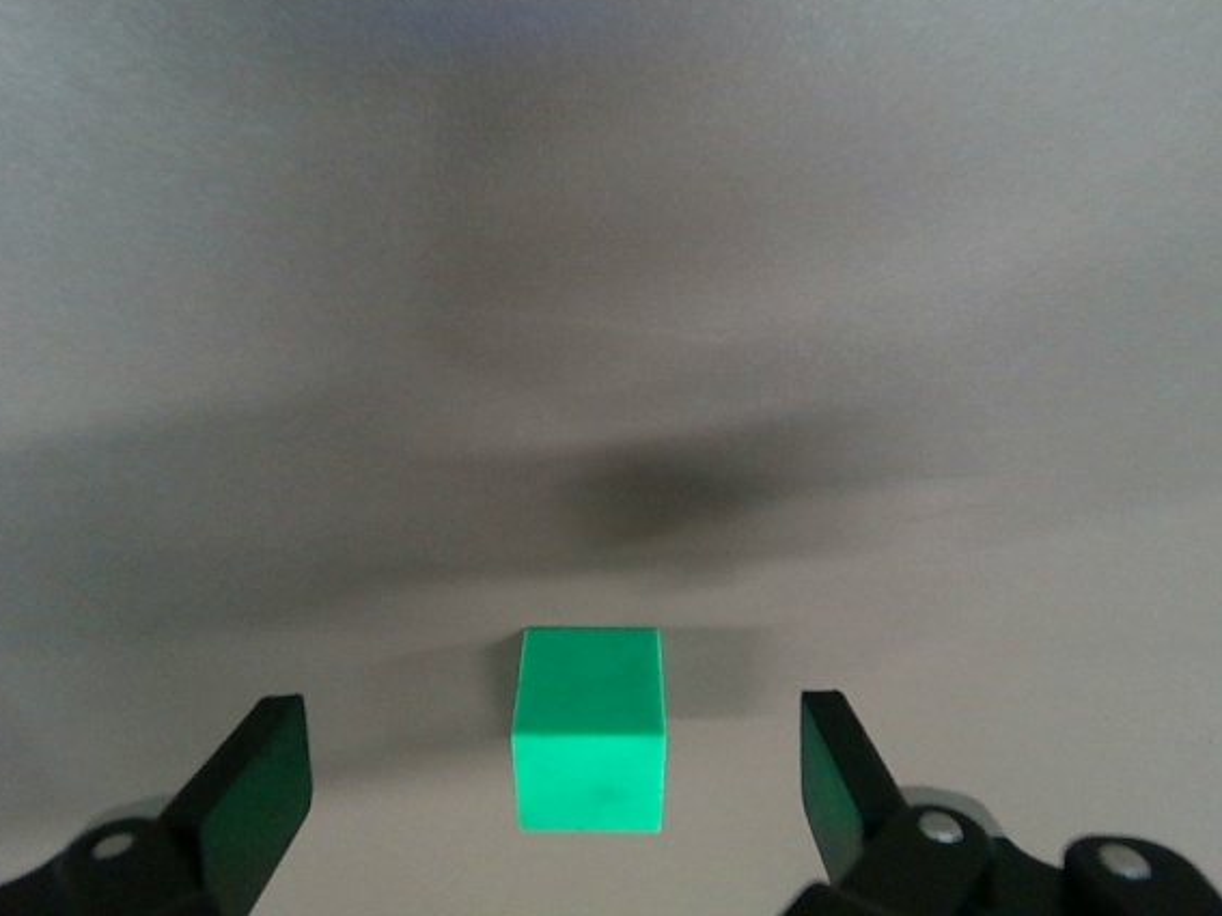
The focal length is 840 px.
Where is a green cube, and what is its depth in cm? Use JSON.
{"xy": [589, 738], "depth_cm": 19.5}
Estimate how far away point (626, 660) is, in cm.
21.5
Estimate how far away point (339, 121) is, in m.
0.161
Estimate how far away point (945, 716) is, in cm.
24.0
